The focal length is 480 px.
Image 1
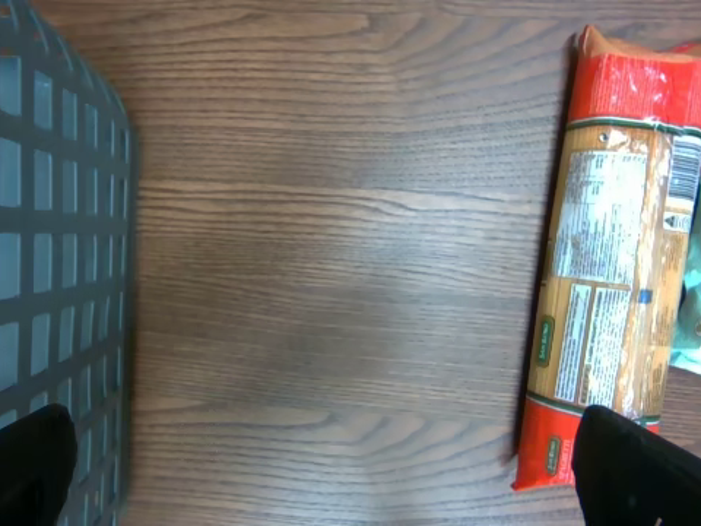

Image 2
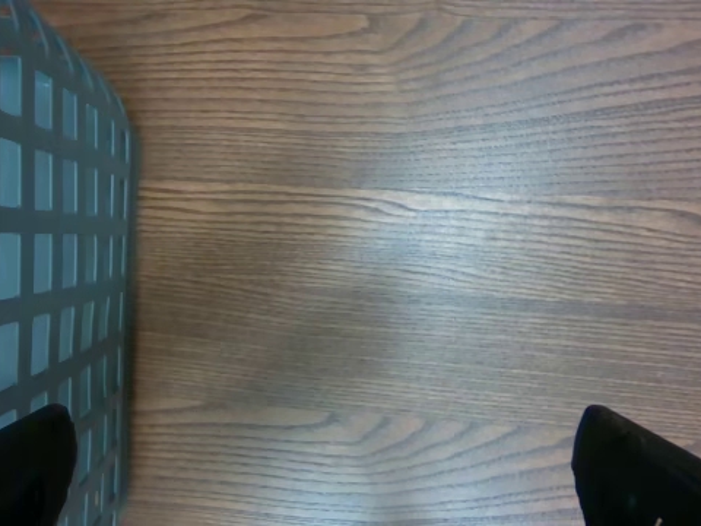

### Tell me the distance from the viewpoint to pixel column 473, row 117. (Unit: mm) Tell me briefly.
Maybe 340 mm.

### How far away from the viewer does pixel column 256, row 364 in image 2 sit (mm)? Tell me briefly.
Somewhere near 351 mm.

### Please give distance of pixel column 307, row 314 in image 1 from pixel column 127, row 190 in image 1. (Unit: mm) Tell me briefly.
153 mm

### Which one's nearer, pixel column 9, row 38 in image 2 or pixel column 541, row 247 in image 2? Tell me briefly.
I'd say pixel column 9, row 38 in image 2.

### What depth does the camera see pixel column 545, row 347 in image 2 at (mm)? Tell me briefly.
About 346 mm from the camera.

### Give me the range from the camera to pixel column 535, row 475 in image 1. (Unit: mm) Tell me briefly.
That's 317 mm.

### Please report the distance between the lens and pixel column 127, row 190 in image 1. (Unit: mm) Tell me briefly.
About 317 mm.

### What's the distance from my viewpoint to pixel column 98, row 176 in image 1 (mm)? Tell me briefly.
266 mm from the camera.

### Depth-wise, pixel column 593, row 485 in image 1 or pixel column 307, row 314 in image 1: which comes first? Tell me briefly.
It looks like pixel column 593, row 485 in image 1 is nearer.

